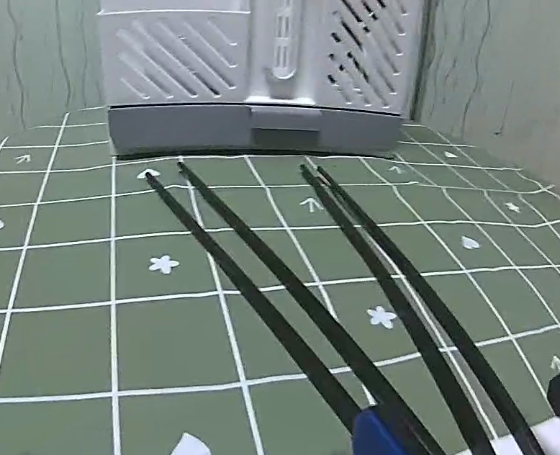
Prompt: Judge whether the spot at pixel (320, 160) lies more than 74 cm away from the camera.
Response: no

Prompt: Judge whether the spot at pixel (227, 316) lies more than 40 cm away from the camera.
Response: no

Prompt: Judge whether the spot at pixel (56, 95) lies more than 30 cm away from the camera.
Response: yes

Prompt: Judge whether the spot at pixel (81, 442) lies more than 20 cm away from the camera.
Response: no

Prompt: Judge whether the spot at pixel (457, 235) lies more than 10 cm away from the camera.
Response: yes

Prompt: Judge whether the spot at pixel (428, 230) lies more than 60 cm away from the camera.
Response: no

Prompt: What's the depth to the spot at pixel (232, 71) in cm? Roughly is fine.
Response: 31 cm

